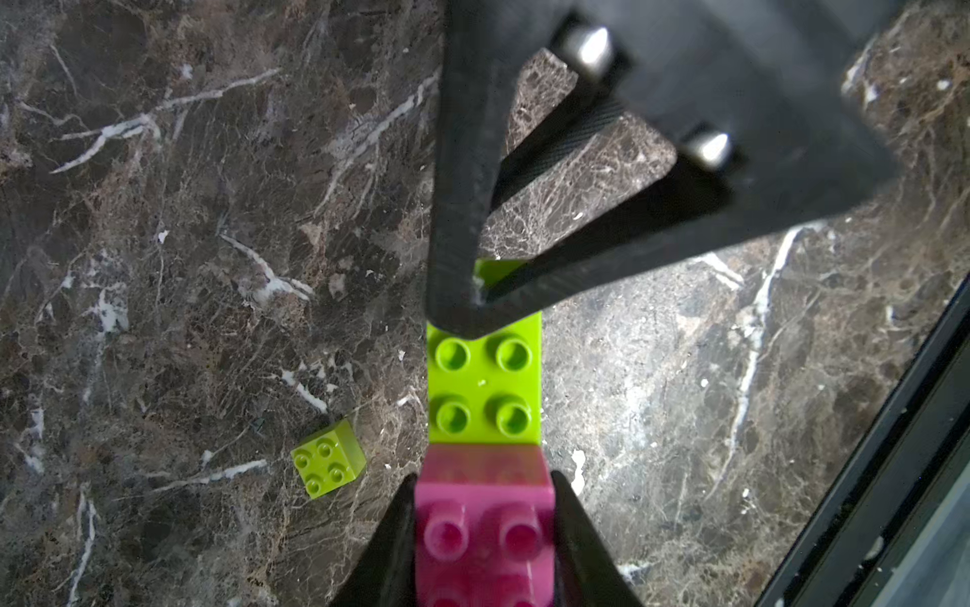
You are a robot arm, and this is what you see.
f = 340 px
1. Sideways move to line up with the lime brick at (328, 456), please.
Taken left-right from the claw, the lime brick at (328, 456) is located 0.089 metres to the left.
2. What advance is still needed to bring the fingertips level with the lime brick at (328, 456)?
Along the gripper's pointing direction, the lime brick at (328, 456) lies ahead of the fingertips by 0.079 metres.
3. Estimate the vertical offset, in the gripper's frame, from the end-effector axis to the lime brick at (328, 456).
The gripper's vertical error to the lime brick at (328, 456), expressed in its own frame, is 0.085 metres down.
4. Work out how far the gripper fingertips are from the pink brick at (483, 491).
The gap from the gripper tips to the pink brick at (483, 491) is around 0.020 metres.
